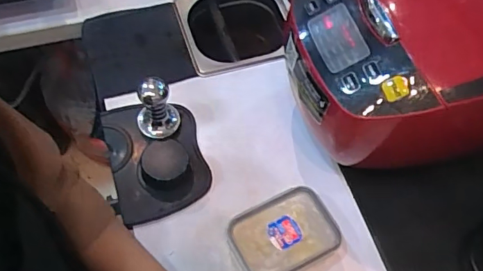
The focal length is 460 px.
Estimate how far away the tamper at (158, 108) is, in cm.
60.8
